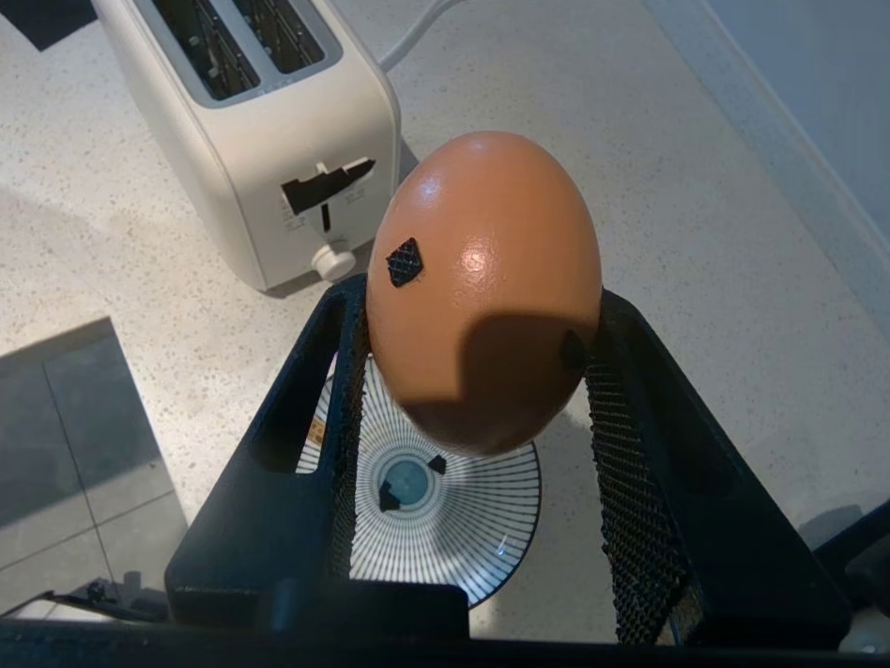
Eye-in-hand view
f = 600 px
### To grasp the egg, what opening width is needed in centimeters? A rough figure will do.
Maybe 4 centimetres.

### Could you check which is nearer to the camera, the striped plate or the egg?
Closer: the egg

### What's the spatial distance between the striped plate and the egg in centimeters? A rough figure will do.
Around 36 centimetres.

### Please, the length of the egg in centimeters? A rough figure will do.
Best guess, 6 centimetres.

